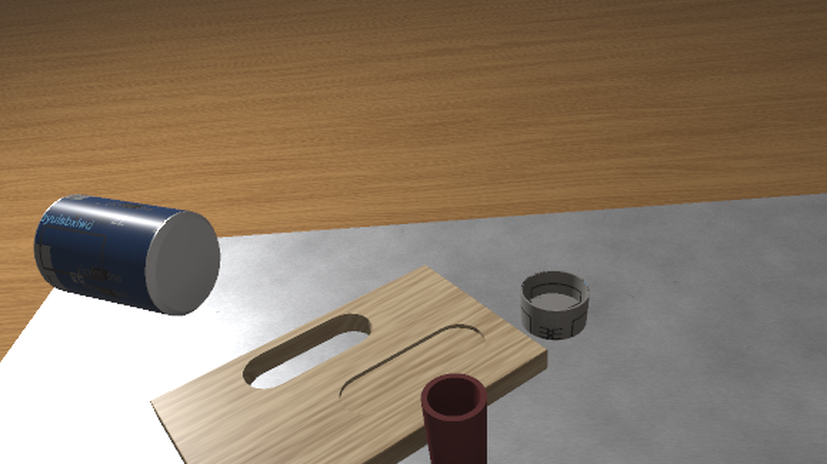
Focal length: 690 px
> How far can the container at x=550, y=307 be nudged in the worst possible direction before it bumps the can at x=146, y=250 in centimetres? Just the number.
22.2
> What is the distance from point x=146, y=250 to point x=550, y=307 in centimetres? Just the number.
26.6
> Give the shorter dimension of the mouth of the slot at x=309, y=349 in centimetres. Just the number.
3.3
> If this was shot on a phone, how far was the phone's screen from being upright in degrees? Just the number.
32
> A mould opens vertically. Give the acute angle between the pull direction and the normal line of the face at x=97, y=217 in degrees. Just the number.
15
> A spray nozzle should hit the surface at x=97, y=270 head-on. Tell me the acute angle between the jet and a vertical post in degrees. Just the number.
73
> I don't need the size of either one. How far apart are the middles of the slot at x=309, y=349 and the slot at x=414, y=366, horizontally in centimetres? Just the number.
6.9
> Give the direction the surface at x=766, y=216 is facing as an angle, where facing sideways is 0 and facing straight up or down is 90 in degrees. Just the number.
90
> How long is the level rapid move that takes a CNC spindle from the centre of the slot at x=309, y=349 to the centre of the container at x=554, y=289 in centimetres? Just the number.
15.9
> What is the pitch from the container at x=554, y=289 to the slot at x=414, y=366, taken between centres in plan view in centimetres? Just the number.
10.5
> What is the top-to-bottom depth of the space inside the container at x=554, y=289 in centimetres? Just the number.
1.8
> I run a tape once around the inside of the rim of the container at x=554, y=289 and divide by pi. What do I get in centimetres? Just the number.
4.1
